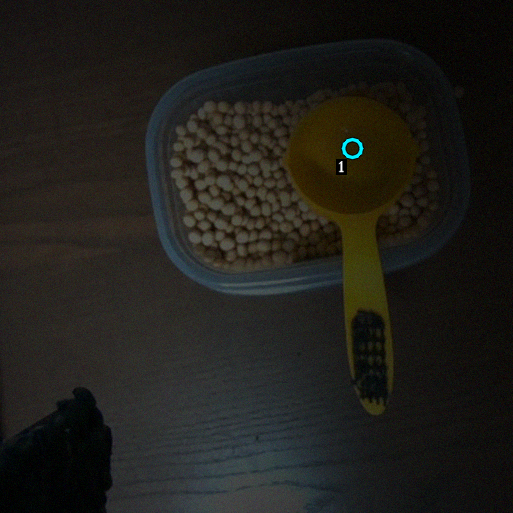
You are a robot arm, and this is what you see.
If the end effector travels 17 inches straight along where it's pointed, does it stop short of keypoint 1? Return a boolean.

false

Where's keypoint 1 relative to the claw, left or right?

right

